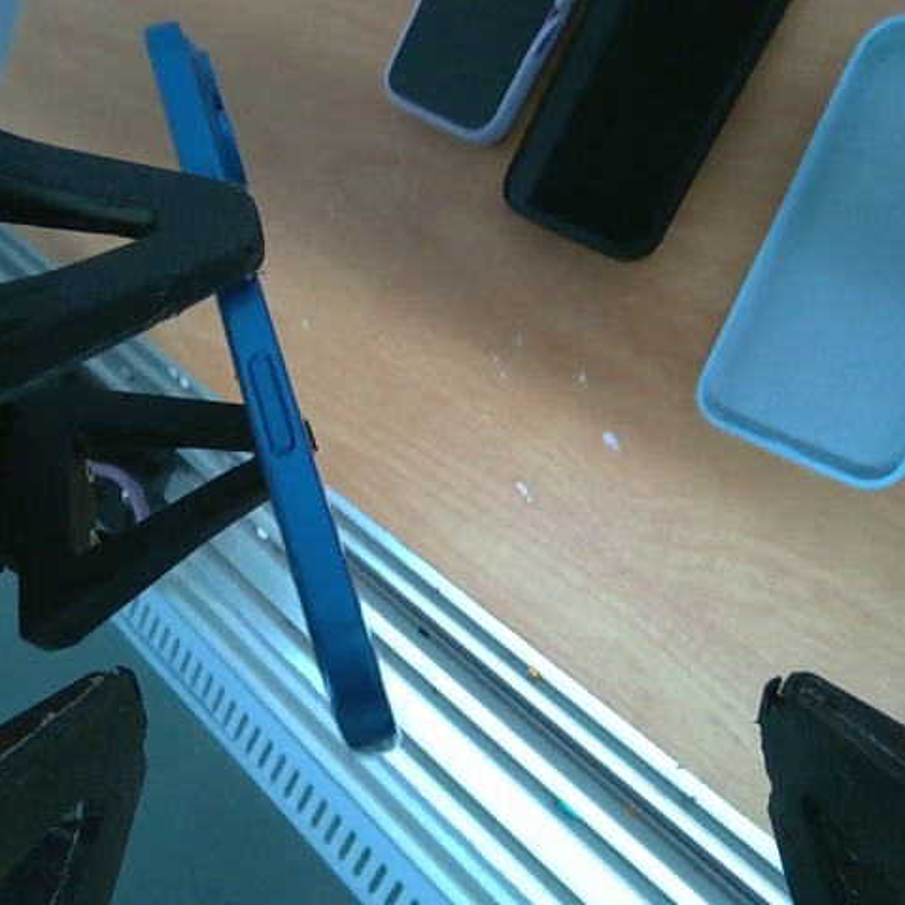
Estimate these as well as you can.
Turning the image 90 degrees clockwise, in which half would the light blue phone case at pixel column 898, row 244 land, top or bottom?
bottom

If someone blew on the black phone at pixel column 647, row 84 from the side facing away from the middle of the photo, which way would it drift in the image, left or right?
left

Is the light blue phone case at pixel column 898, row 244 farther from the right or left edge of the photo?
left

